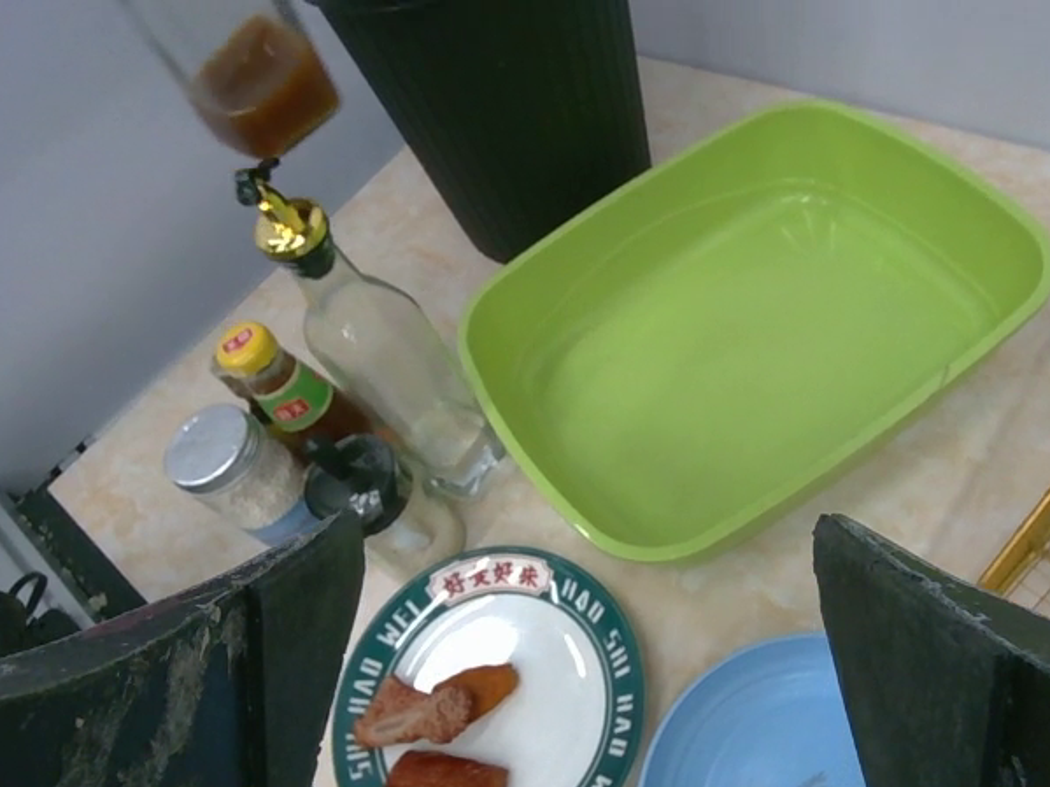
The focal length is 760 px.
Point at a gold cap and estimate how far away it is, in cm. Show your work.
Pixel: (248, 342)
Edges: (225, 369), (267, 327)
Span in pixels = √((267 − 225)² + (369 − 327)²) = 59 px
Real span ≈ 3.3 cm
Depth = focal length × real span ÷ span in pixels = 760 × 3.3 ÷ 59 = 42.5 cm
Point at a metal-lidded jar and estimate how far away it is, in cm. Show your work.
Pixel: (227, 463)
Edges: (223, 514), (272, 440)
Span in pixels = √((272 − 223)² + (514 − 440)²) = 89 px
Real span ≈ 5.4 cm
Depth = focal length × real span ÷ span in pixels = 760 × 5.4 ÷ 89 = 46.1 cm
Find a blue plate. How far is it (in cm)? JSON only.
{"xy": [752, 740], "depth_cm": 42.8}
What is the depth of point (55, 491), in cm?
67.6
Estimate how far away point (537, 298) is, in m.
0.589
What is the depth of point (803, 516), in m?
0.497
